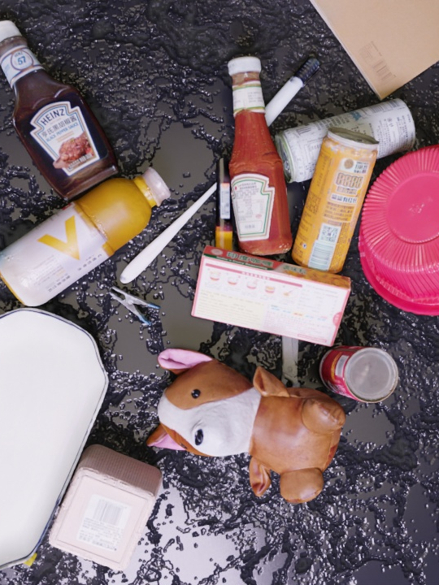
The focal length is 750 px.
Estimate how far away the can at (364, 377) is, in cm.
76.7
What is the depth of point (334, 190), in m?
0.75
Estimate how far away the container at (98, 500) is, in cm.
73.8
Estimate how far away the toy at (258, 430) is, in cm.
75.4
